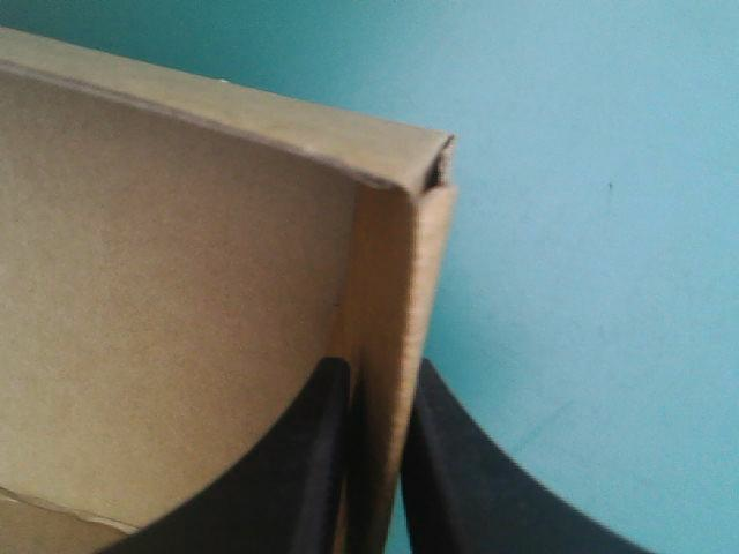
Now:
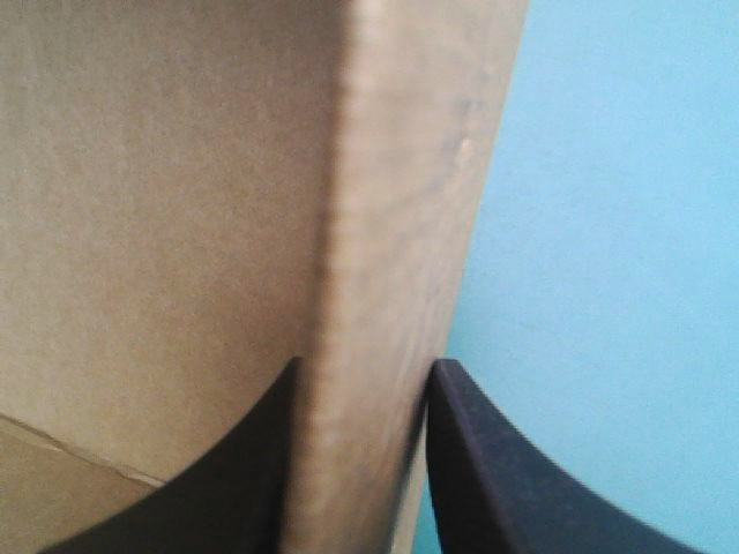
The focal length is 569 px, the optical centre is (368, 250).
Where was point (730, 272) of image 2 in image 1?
out of view
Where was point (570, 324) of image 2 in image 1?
[692, 472]
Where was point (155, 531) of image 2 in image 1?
on the gripper
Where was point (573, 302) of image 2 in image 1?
[699, 445]
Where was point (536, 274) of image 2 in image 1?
[657, 404]
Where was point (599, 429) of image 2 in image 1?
out of view
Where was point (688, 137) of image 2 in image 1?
out of view
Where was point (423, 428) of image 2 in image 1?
moved
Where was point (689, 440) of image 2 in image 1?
out of view
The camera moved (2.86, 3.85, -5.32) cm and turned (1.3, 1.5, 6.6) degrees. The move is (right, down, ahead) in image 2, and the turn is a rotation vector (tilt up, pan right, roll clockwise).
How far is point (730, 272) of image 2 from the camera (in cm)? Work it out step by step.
In image 1: out of view, so can't triangulate
Depth by eye ≈ 26.6 cm
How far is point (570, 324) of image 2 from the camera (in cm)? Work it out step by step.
In image 1: (692, 472)
Lens distortion: small
Corrected for the turn = (692, 472) rotated by (-1.3, -1.5, -6.6) degrees = (699, 446)
Parallax in x = 699 - 570 = 129 px
Pixels from centre = 699 - 368 = 331 px
Depth = (focal length · move right - pixels from centre · move ahead) / parallax = (569 · 2.86 - 331 · (-5.32)) / 129 = (1627.34 - (-1760.92)) / 129 = 3388.26 / 129 = 26.3 cm
